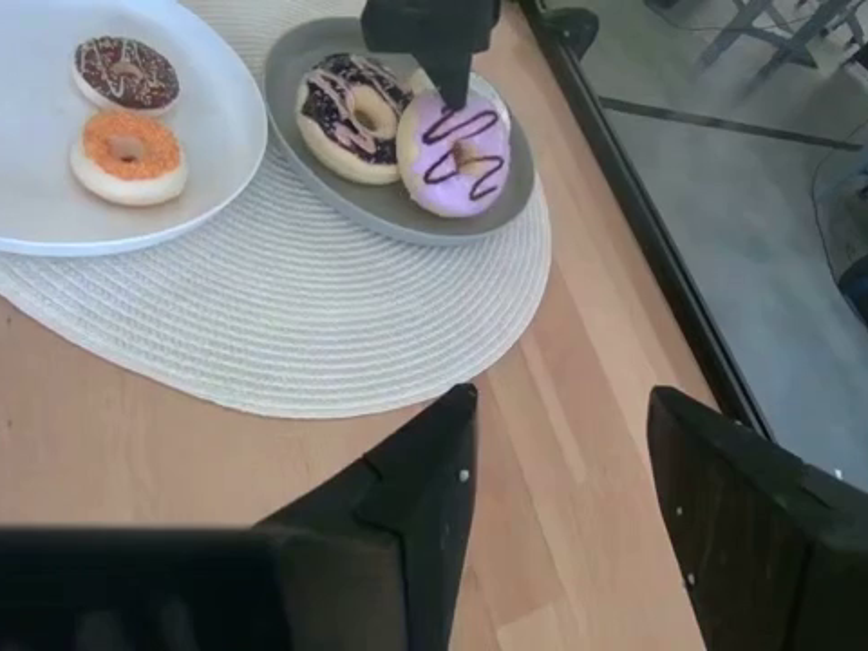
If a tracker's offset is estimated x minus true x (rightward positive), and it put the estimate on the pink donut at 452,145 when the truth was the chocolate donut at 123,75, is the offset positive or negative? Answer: positive
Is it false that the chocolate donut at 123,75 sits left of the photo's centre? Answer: no
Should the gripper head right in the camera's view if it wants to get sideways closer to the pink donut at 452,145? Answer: no
